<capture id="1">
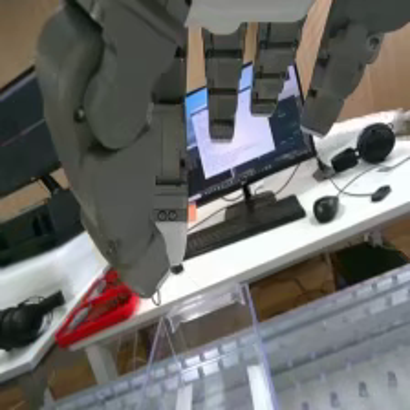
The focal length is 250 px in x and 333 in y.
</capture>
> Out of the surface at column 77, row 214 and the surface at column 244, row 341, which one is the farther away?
The surface at column 77, row 214.
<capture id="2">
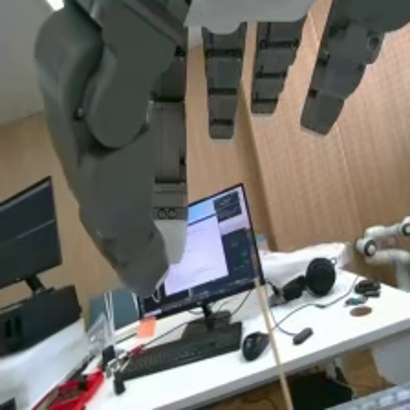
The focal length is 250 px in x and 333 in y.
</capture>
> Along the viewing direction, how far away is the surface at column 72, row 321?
1.223 metres.
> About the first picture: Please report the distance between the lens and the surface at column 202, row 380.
0.278 metres.
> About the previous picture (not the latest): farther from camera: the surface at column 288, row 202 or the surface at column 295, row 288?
The surface at column 295, row 288.
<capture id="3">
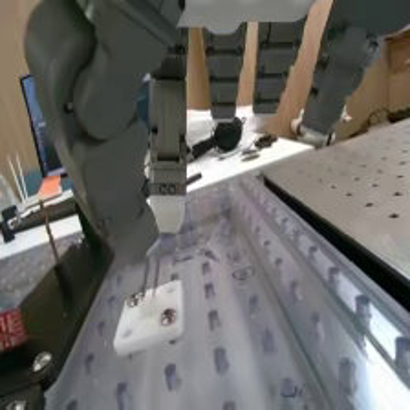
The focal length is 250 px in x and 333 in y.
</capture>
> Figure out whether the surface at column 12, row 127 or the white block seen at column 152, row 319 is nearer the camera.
The white block seen at column 152, row 319.
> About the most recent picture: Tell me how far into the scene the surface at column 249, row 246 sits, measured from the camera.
0.204 metres.
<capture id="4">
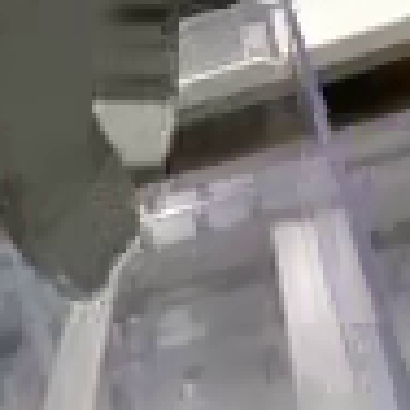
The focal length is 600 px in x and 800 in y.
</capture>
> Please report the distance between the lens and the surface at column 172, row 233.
0.251 metres.
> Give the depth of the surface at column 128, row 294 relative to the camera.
0.233 metres.
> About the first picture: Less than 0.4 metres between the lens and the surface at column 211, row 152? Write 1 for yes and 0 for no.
0
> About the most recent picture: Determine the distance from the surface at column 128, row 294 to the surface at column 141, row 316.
0.015 metres.
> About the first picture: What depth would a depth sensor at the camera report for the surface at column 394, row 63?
2.420 metres.
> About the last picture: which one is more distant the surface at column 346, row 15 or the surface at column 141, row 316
The surface at column 346, row 15.
